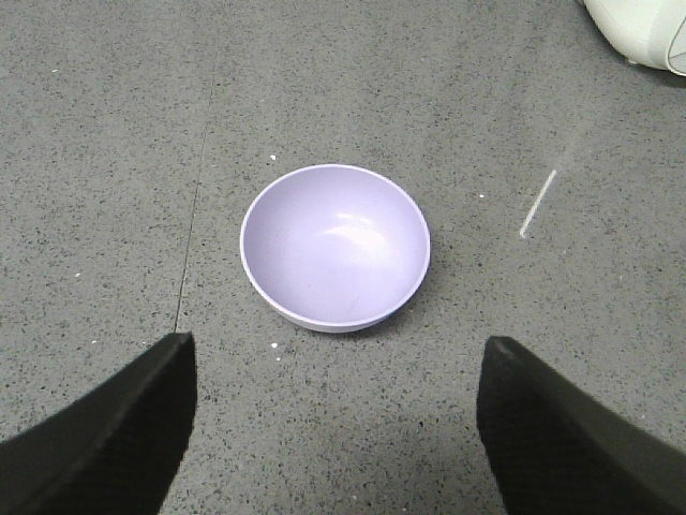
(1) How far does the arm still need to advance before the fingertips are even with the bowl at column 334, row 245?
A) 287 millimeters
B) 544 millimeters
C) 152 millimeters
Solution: A)
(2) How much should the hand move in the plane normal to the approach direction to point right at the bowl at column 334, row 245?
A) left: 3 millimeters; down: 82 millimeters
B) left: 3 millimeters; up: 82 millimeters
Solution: A)
